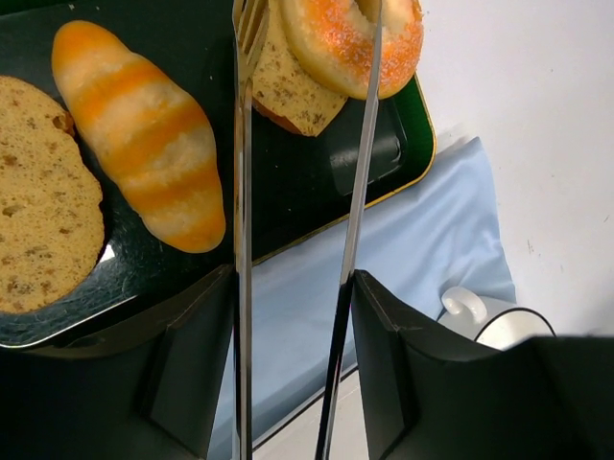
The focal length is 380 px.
left or right of the jaws: the black tray at (317, 182)

right

Which of the croissant at (144, 129) and the bread at (321, 42) has the smaller distance to the fingertips?

the croissant

if the hand moves 8.6 cm straight ahead, does it still fall short of the black tray at (317, 182)

yes

How far away from the fingertips is the toast slice at (292, 92)? Give it in cm.

12.5 cm

